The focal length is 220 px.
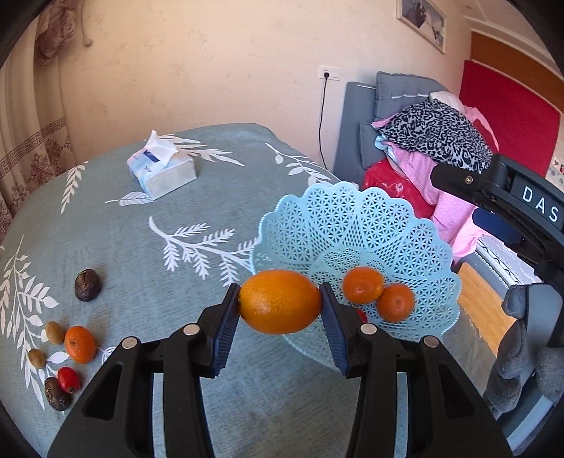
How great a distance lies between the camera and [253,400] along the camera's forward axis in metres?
0.137

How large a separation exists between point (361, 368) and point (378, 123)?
1.538 metres

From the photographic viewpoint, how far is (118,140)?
2.586 feet

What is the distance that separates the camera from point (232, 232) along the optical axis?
0.895 feet

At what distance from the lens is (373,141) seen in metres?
1.255

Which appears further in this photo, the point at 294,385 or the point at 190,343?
the point at 294,385

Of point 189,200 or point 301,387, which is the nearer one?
point 301,387

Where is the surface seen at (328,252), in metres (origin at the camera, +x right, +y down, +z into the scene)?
(0.057, 0.024, 0.251)

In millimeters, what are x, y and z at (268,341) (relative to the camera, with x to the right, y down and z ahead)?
(-10, 98, 178)

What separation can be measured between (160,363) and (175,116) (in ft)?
3.748

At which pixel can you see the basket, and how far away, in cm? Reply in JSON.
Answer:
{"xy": [405, 226], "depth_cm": 23.6}

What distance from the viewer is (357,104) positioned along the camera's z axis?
4.084 feet

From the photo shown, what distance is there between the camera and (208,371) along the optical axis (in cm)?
6.1

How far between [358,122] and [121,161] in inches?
56.07

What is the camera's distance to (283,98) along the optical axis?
43.50 inches

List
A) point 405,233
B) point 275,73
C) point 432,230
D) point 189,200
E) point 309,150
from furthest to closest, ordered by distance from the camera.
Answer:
point 309,150 > point 275,73 > point 189,200 > point 405,233 > point 432,230

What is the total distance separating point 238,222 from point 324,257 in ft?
0.400

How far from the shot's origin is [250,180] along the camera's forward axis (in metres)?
0.357
